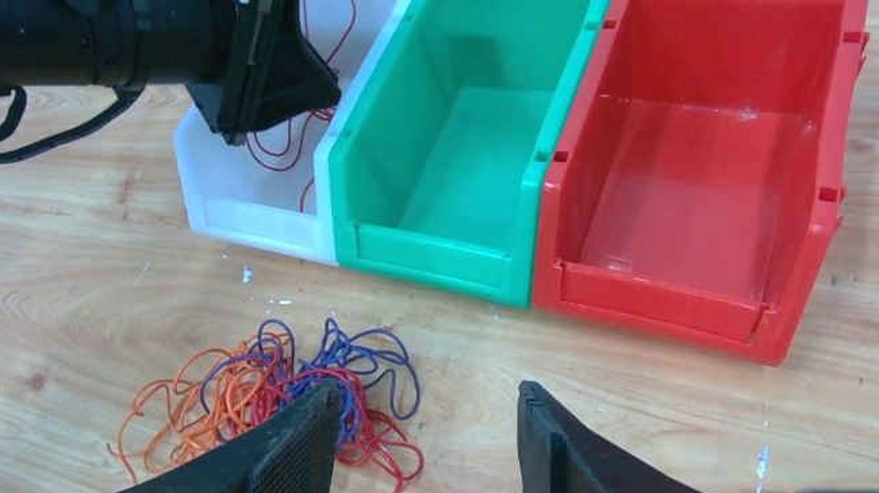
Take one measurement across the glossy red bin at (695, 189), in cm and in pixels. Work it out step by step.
True size ≈ 11.8 cm
Edges: (558, 143), (842, 186)
Size in the image = sqrt((842 - 558)^2 + (186 - 143)^2) = 287 px
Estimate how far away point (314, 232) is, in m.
0.347
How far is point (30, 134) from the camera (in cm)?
55.2
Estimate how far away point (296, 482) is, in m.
0.103
